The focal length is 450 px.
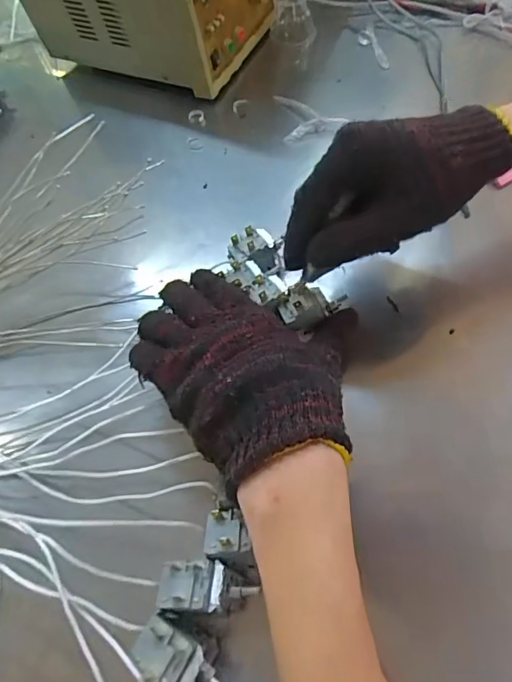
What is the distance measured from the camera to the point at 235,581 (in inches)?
11.84

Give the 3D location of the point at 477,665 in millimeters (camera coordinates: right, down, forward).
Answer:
(220, 310, 474)

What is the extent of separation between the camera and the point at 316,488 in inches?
9.80

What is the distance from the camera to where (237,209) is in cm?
47.6

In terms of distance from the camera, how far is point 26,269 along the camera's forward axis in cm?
43.2

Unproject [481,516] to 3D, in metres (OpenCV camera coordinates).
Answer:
(0.276, 0.207, 0.558)

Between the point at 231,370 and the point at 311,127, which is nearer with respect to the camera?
the point at 231,370

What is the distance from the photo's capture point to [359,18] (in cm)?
57.8

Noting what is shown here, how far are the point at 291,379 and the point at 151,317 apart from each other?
0.412 ft

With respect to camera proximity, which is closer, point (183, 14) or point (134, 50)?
point (183, 14)

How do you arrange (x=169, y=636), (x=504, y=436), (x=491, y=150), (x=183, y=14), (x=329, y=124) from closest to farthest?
(x=491, y=150)
(x=169, y=636)
(x=183, y=14)
(x=329, y=124)
(x=504, y=436)

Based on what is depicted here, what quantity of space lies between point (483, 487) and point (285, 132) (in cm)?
49.8

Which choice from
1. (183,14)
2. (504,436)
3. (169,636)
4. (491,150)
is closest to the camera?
(491,150)

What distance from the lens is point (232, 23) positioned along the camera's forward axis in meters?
0.498

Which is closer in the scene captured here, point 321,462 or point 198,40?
point 321,462

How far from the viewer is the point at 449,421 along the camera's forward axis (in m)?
0.632

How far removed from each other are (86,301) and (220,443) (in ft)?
0.735

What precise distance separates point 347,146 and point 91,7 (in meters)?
0.407

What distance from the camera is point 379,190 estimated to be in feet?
0.865

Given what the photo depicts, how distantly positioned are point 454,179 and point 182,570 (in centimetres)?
28.0

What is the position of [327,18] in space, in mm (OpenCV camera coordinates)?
(102, -462, 572)

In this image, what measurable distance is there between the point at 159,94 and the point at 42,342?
0.343 meters

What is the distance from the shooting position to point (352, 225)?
0.276 metres
